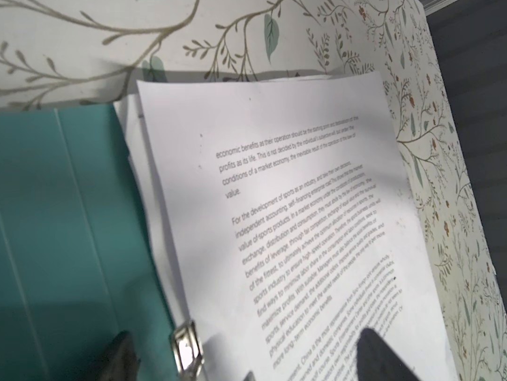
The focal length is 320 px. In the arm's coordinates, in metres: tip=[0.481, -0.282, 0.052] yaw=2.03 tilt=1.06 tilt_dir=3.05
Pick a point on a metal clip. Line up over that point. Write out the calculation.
Metal clip: at (189, 353)
Going straight down, the gripper lands at: (190, 342)
Gap right in the image: about 0.000 m
Gap up in the image: about -0.003 m
Image right, in the arm's axes = (cos(yaw), sin(yaw)) = (cos(2.03), sin(2.03)) = (-0.443, 0.896)
Image up, in the arm's axes = (-sin(yaw), cos(yaw)) = (-0.896, -0.443)
Move = gap right * image right + gap up * image up = 0.000 * (-0.443, 0.896) + (-0.003) * (-0.896, -0.443) = (0.003, 0.001) m
Goal = tip + move = (0.481, -0.282) + (0.003, 0.001) = (0.484, -0.281) m
Length of the move = sqrt(0.003^2 + 0.001^2) = 0.003 m
Lined up to begin with (within 0.02 m)? 0.003 < 0.02, so yes
